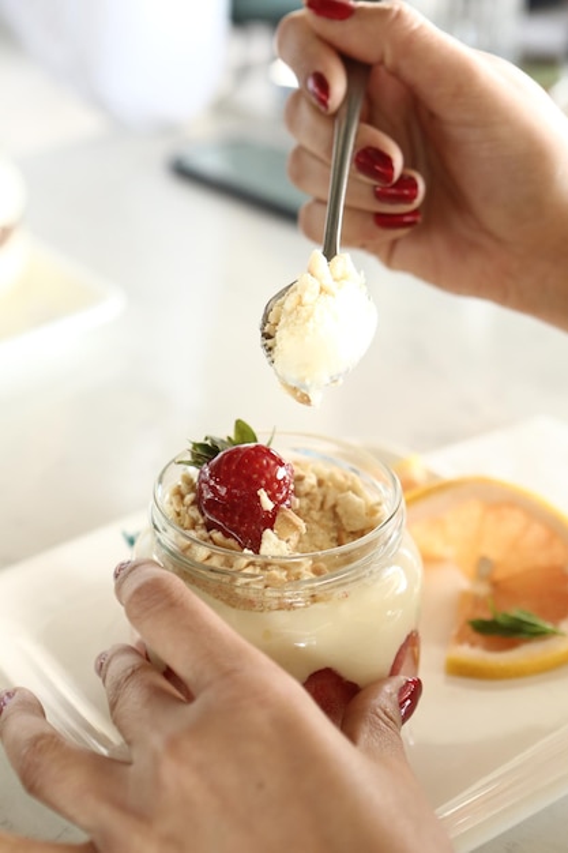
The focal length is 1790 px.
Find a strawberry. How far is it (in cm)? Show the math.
Position in the image: (241, 485)
Endpoints: (236, 421), (258, 552)
Size in the image = √((258 - 236)² + (552 - 421)²) = 133 px
Physical size ≈ 3.6 cm
Depth = focal length · physical size / size in the image = 1790 · 3.6 / 133 = 48.5 cm
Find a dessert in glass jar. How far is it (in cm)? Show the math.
Position in the image: (294, 549)
Endpoints: (172, 459), (414, 637)
Size in the image = √((414 - 172)² + (637 - 459)²) = 300 px
Physical size ≈ 8.2 cm
Depth = focal length · physical size / size in the image = 1790 · 8.2 / 300 = 48.9 cm
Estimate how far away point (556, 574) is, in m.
0.550
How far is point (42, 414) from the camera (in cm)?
70.6
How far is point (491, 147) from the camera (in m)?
0.630
